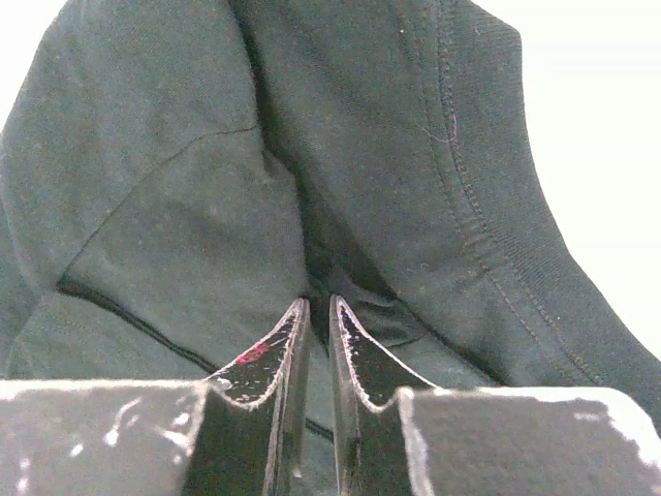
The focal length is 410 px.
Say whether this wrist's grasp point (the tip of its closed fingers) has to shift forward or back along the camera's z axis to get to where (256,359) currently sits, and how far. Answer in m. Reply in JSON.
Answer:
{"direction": "back", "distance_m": 0.060}

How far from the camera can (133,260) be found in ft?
0.526

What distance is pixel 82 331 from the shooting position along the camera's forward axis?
0.178 metres

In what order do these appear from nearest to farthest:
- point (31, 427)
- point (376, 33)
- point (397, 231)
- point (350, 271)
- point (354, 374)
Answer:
point (31, 427) < point (354, 374) < point (376, 33) < point (397, 231) < point (350, 271)

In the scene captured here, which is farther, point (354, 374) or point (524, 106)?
point (524, 106)

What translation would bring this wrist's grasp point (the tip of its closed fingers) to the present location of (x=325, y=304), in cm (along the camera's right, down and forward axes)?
(0.2, 0.0, 0.5)

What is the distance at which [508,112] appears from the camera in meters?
0.109

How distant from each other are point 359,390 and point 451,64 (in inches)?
3.33

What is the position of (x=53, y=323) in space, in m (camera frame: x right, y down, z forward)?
(-0.124, 0.032, 0.179)

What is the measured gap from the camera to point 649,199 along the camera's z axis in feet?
0.380

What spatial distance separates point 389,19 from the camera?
0.103 m

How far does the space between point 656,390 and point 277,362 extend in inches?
5.21

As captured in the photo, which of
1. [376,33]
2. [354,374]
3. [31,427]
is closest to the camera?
[31,427]

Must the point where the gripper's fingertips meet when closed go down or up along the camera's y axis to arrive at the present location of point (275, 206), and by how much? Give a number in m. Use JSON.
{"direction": "up", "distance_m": 0.035}

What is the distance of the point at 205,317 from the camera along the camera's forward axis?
0.156m

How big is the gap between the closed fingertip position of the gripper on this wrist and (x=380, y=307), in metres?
0.022

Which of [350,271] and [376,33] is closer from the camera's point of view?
[376,33]

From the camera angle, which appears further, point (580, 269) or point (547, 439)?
point (580, 269)

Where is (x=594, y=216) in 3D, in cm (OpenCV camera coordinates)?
(7.9, -1.1, 12.0)

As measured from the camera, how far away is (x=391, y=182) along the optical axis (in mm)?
121

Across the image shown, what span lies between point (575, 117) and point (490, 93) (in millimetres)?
26

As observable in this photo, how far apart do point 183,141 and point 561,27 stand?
4.40 inches

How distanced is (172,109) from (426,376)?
12.3 centimetres

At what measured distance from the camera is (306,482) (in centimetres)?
19.1

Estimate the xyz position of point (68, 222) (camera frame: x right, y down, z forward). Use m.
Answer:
(-0.106, -0.012, 0.162)

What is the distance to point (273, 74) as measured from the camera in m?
0.116
